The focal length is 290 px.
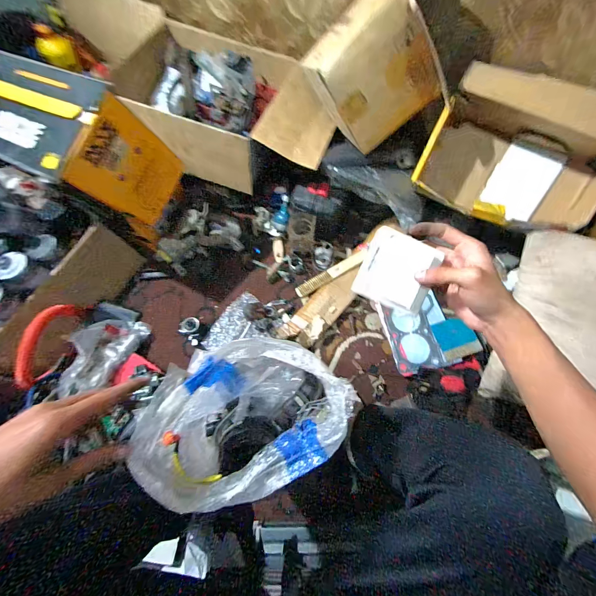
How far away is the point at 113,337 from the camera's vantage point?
74.7cm

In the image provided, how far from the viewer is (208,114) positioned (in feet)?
2.602

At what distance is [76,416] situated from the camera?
0.262 metres

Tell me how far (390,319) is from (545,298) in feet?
1.071

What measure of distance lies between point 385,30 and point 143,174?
56.5 cm

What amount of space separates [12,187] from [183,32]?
594 millimetres

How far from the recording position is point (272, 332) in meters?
0.761

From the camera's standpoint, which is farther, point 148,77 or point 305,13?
point 148,77

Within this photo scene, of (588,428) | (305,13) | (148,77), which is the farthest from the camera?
(148,77)

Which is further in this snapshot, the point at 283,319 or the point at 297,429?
the point at 283,319

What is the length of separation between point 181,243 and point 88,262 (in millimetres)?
224

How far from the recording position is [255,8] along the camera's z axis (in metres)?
0.730

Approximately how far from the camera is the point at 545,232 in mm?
564

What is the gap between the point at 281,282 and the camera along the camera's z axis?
825 millimetres

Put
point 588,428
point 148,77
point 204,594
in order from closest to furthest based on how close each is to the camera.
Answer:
1. point 588,428
2. point 204,594
3. point 148,77

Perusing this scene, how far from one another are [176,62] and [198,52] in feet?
0.222

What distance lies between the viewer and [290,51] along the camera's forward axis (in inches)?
30.33

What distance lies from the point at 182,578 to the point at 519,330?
2.455 feet

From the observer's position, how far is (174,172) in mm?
731

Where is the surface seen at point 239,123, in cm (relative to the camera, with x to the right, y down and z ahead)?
(-15.9, -47.8, 79.0)

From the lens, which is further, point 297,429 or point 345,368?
point 345,368

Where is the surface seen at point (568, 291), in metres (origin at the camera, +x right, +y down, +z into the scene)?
(0.531, -0.013, 0.544)

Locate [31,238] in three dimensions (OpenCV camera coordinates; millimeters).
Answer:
(-594, -132, 661)
